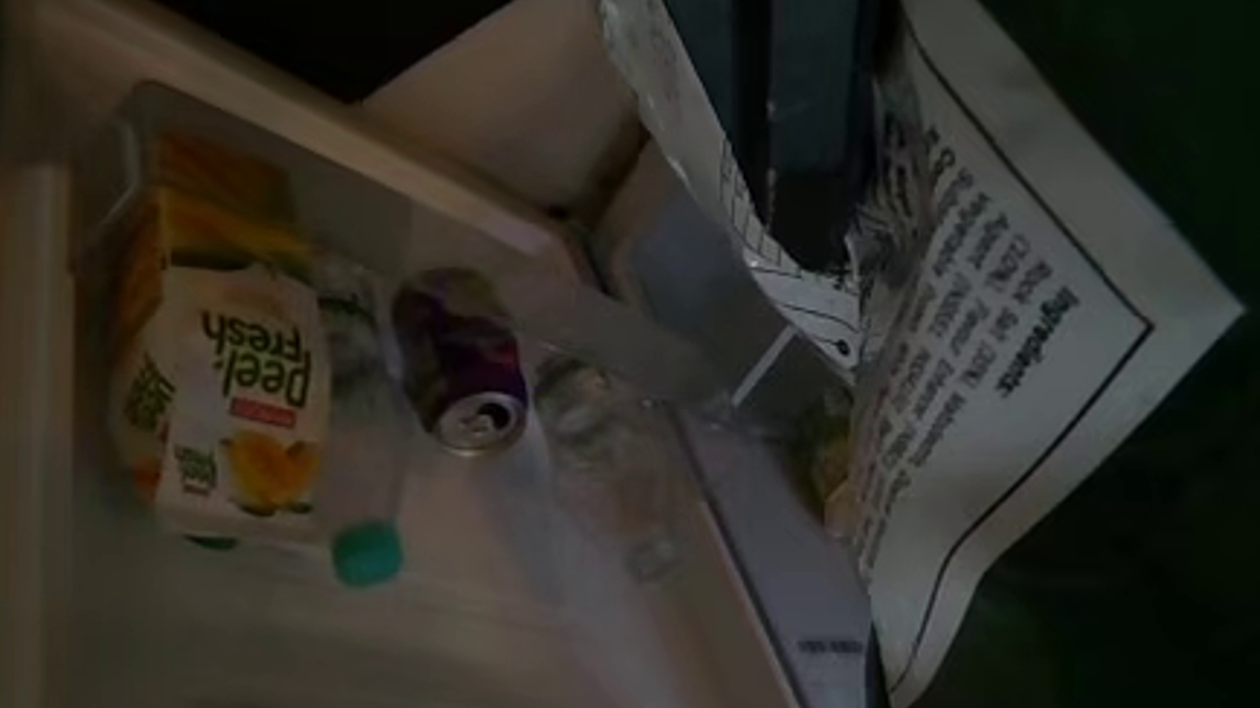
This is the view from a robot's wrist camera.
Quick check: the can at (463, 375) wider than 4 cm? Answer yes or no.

Yes.

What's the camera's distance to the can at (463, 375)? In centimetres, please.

Approx. 64.0 cm.

